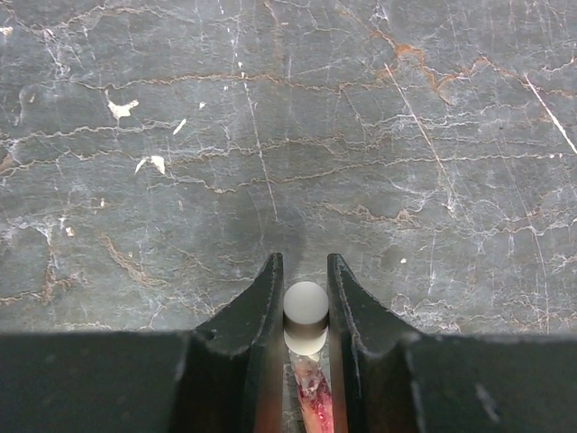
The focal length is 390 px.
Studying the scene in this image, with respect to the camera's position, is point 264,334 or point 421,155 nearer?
point 264,334

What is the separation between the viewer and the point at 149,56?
6.34 inches

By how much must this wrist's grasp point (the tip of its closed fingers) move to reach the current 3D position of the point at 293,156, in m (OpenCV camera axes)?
(-0.005, -0.044, 0.028)

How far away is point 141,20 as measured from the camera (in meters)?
0.160

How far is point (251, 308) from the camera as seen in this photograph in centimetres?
9.1

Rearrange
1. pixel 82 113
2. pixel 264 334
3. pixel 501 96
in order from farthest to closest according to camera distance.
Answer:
pixel 501 96, pixel 82 113, pixel 264 334

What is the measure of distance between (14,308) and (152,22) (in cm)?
12.3

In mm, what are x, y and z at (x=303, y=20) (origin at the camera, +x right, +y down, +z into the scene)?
(7, -90, 178)

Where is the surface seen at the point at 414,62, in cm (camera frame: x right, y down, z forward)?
(6.4, -7.8, 19.3)

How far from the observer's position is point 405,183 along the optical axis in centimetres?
19.2

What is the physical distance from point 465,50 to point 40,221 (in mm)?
214

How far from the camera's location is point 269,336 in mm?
76

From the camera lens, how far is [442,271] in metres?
0.197

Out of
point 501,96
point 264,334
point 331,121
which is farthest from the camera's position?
point 501,96

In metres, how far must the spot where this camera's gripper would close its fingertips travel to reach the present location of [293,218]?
0.033

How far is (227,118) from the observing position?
0.169m

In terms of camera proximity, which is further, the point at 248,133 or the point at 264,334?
the point at 248,133

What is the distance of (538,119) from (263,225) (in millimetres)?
171

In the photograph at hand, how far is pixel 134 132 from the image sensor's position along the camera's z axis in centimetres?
16.0

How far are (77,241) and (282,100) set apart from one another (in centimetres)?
10.2

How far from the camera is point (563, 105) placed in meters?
0.219

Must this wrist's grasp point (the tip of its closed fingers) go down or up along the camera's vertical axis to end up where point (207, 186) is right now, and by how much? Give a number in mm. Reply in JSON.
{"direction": "up", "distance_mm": 30}

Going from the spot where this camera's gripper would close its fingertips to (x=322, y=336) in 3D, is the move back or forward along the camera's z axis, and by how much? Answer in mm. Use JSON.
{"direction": "back", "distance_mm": 23}

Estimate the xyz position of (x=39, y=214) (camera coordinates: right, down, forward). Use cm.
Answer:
(-9.3, -0.1, 15.2)

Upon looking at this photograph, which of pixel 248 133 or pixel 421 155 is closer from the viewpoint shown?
pixel 248 133

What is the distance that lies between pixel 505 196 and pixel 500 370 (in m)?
0.206

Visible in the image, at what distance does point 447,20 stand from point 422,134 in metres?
0.063
